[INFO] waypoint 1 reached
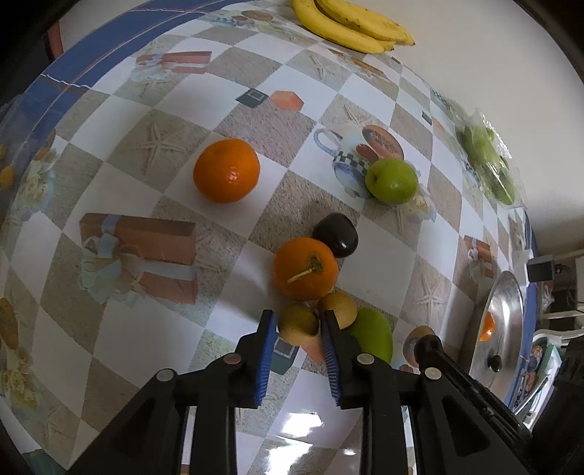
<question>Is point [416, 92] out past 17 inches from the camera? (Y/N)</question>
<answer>N</answer>
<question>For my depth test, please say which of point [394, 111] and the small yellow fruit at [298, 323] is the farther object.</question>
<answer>point [394, 111]</answer>
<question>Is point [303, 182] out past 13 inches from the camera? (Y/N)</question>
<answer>N</answer>
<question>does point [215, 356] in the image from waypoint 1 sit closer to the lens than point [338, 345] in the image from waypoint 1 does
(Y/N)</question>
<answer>N</answer>
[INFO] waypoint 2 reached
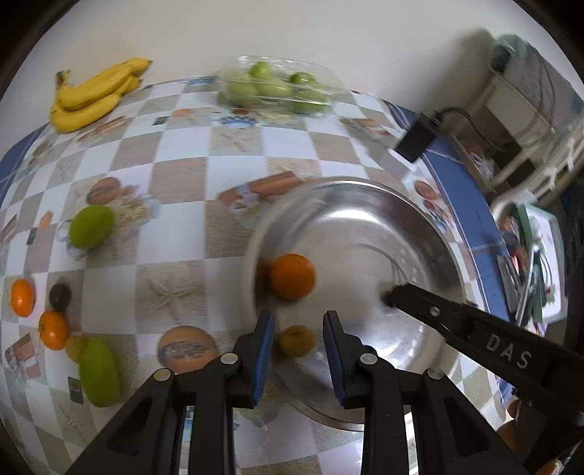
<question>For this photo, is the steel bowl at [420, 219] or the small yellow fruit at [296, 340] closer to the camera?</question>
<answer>the small yellow fruit</answer>
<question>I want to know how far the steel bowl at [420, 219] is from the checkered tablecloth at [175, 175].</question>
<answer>10.7 inches</answer>
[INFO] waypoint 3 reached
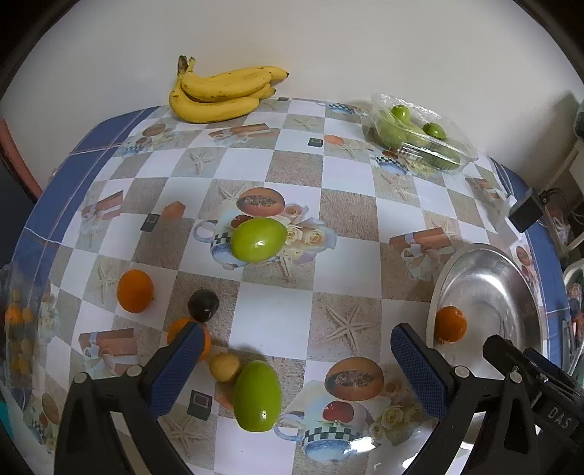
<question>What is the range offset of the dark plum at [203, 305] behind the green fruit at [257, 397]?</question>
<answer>1.3 inches</answer>
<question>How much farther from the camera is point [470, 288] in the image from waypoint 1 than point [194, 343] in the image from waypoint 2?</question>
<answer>2.1 inches</answer>
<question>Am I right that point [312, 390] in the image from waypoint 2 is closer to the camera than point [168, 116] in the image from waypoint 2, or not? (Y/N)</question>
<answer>Y</answer>
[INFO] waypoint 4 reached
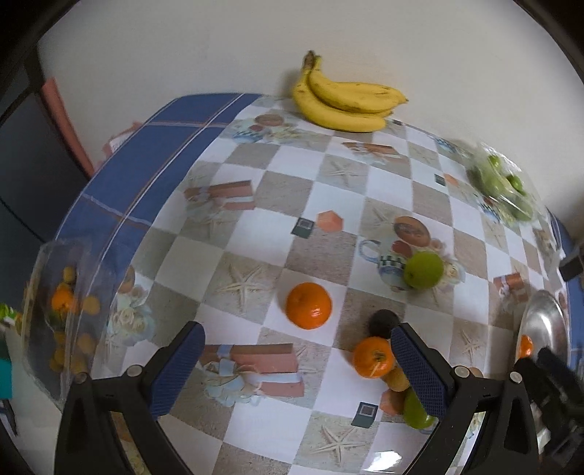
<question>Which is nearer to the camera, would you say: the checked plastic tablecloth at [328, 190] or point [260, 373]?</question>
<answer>point [260, 373]</answer>
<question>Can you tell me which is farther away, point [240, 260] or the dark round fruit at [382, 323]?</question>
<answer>point [240, 260]</answer>
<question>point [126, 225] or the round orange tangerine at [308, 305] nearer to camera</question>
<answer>the round orange tangerine at [308, 305]</answer>
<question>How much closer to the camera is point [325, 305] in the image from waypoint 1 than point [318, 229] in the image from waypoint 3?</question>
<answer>3.9 inches</answer>
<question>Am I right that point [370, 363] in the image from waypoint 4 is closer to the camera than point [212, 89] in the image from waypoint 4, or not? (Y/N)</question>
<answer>Y</answer>
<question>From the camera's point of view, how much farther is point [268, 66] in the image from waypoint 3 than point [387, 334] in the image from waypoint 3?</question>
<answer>4.4 inches</answer>
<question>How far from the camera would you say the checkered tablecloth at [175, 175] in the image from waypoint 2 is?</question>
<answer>7.9 inches</answer>
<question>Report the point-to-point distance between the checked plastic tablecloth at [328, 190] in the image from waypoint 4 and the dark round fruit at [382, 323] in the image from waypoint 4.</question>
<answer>6.6 inches</answer>
